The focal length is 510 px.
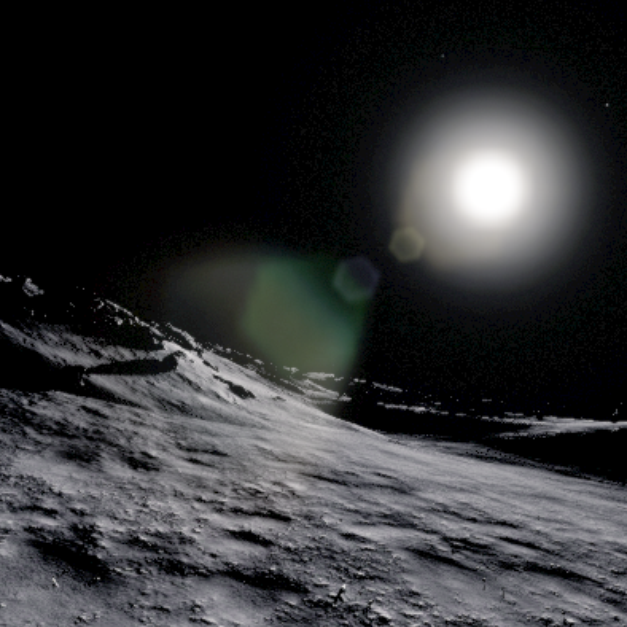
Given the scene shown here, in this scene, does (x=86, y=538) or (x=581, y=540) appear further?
(x=581, y=540)

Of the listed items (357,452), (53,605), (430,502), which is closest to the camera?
(53,605)

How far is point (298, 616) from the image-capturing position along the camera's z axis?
4.73 metres

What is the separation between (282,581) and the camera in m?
5.38

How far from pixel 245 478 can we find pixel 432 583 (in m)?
4.49

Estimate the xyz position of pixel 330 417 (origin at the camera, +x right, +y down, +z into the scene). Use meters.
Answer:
(0.95, 4.60, 23.49)

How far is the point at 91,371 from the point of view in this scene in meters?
16.9

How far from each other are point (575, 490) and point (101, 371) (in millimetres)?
14474

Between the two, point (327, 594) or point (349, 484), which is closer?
point (327, 594)

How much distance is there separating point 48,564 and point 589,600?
5697mm

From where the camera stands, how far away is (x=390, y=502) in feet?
30.5

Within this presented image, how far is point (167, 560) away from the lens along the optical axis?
5.47 m

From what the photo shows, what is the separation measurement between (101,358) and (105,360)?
157mm

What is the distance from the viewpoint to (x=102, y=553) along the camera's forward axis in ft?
17.8

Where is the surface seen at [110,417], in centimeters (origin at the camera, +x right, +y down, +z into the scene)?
(-449, 232, 1279)

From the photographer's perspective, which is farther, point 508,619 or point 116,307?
point 116,307

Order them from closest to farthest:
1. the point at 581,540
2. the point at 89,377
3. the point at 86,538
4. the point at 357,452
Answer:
1. the point at 86,538
2. the point at 581,540
3. the point at 357,452
4. the point at 89,377

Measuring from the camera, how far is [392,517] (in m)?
8.25

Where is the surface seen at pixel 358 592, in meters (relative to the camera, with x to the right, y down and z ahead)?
(0.51, 2.75, 5.35)

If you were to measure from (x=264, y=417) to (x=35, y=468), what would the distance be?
39.3ft

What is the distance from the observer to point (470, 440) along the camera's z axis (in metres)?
22.1

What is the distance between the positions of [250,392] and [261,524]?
1672 centimetres

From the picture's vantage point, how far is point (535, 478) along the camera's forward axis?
15030 millimetres
